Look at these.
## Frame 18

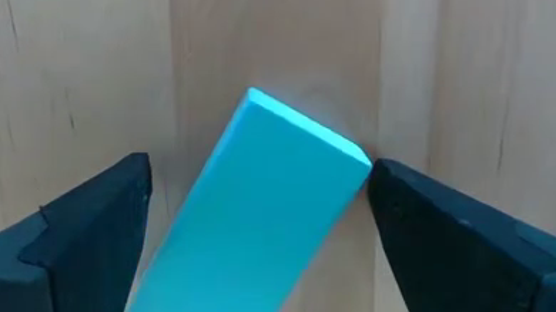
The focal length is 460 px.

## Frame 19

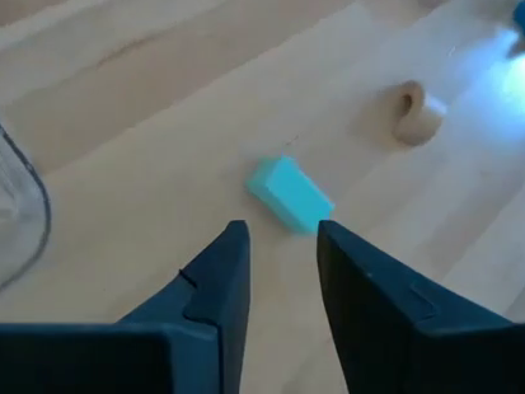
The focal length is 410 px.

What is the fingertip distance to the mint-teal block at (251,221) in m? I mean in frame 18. From the fingertips, the distance to the mint-teal block at (251,221) comes to 0.013 metres.
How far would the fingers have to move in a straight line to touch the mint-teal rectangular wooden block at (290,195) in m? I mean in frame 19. The gap between the jaw tips and the mint-teal rectangular wooden block at (290,195) is about 0.207 metres.
